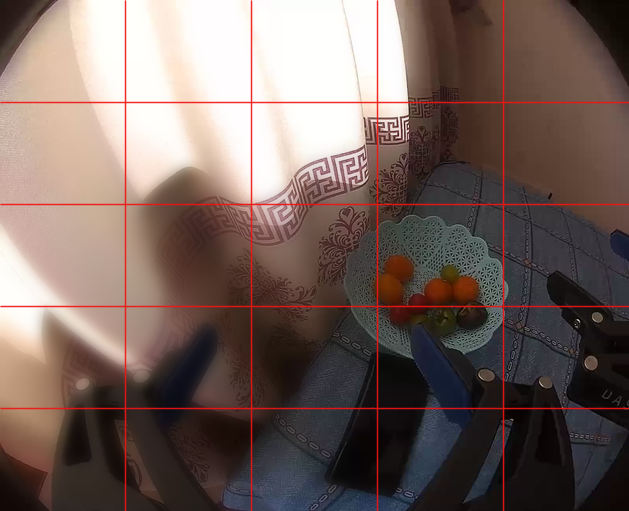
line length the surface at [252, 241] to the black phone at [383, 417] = 9 inches.
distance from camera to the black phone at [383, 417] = 8 inches.
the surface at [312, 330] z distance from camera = 14 inches.
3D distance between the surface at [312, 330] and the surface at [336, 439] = 7 inches.
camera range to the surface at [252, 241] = 9 inches.
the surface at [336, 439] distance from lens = 8 inches.
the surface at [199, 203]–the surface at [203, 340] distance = 7 inches.
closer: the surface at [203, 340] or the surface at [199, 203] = The surface at [203, 340].
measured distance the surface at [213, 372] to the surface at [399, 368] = 8 inches.
